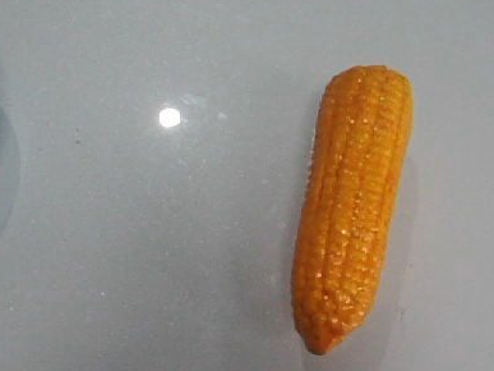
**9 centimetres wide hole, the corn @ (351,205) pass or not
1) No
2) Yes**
2)

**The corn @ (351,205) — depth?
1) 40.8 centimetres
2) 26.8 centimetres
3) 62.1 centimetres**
2)

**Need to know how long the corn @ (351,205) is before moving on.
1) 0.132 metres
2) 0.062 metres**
1)

